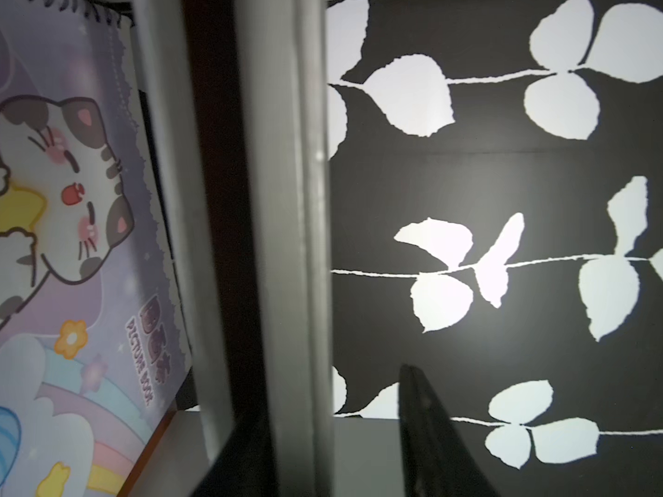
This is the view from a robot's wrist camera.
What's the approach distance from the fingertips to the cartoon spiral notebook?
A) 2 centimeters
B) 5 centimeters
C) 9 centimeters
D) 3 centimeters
B) 5 centimeters
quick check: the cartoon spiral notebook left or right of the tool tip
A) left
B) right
A) left
